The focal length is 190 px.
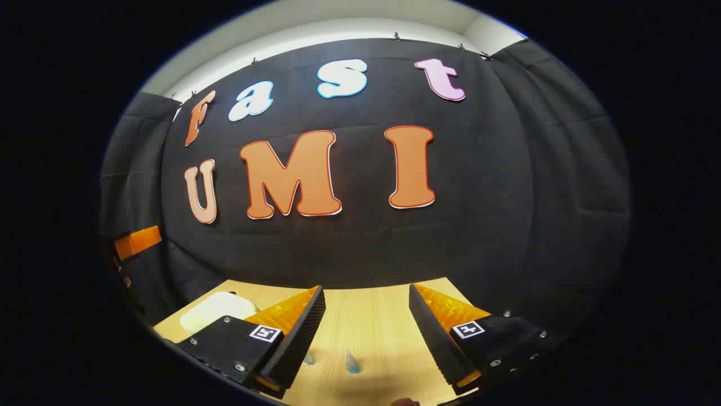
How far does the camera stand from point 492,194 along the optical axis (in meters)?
0.60

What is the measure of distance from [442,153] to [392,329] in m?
0.67

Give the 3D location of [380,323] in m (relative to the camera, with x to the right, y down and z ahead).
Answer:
(0.059, 0.406, 0.453)

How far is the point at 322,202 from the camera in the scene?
0.60 metres

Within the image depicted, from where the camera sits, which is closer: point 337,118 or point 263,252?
point 337,118

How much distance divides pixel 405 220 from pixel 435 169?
0.23 metres

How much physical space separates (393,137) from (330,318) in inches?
28.20

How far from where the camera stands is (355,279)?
0.68 metres

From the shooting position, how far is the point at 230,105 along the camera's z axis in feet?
1.70

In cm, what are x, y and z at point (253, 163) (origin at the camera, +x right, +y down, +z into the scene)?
(-39.3, -18.3, 56.1)

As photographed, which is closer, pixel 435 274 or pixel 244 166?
pixel 244 166

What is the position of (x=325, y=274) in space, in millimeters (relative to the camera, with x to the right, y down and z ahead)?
(-143, 302, 677)

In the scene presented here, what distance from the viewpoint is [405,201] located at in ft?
1.99

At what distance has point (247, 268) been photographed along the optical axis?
0.68 metres

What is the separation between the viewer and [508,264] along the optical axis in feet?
1.76

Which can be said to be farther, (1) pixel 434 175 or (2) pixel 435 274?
(2) pixel 435 274

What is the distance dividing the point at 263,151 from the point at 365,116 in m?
0.38

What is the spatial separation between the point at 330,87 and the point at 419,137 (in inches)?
15.20

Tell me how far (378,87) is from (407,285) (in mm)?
872

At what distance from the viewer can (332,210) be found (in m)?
0.61

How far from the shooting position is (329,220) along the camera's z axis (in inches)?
24.39
